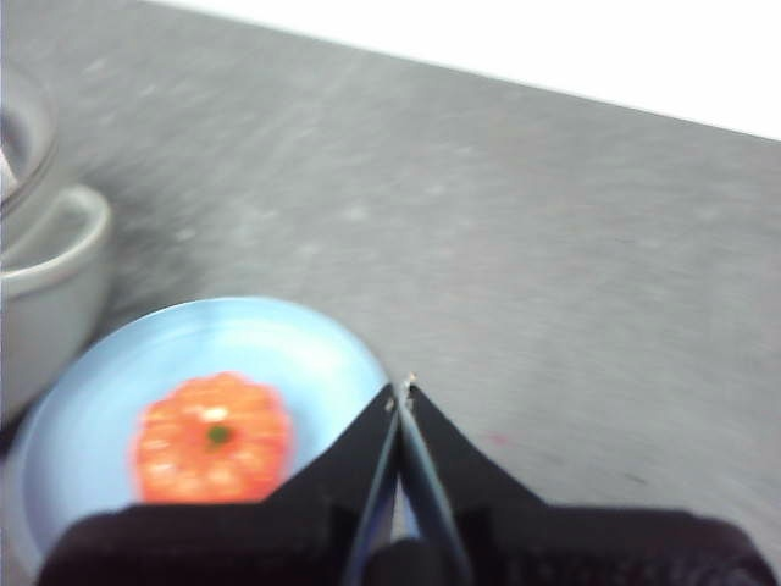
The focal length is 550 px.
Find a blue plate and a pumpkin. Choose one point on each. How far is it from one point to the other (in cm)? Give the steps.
Blue plate: at (68, 475), depth ≈ 29.8 cm
Pumpkin: at (212, 442), depth ≈ 26.7 cm
Offset across the image ≈ 9.2 cm
Depth offset = 29.8 - 26.7 = 3.1 cm
Straight-line distance = √(offset across the image² + depth offset²) = √(9.2² + 3.1²) = 9.7 cm
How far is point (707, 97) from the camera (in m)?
0.676
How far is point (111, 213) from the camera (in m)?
0.450
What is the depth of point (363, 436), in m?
0.099
